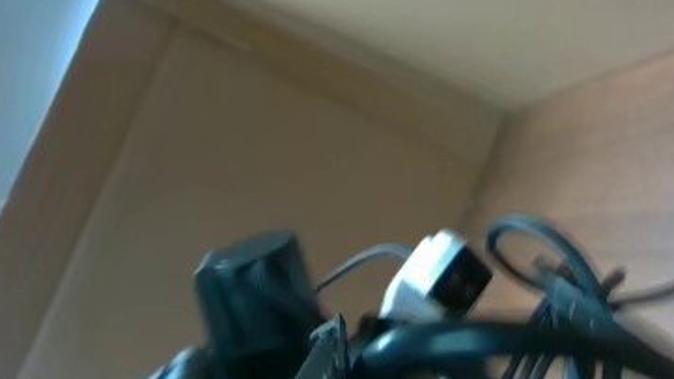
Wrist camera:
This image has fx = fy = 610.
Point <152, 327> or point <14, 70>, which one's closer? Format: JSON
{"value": "point <152, 327>"}
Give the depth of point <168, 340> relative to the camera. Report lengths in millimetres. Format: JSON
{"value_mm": 1073}
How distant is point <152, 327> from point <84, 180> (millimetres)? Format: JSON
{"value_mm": 278}
